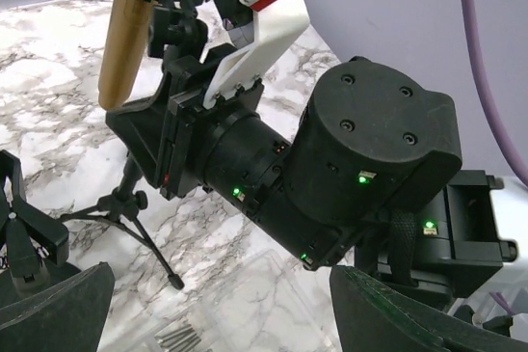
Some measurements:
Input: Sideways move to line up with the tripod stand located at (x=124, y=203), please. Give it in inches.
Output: 4.6 to the left
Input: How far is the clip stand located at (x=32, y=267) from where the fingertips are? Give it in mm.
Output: 129
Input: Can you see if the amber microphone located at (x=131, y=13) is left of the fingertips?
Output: Yes
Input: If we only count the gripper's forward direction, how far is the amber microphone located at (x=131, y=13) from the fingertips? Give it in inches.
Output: 7.8
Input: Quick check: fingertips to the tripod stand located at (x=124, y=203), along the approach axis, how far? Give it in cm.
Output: 19.8
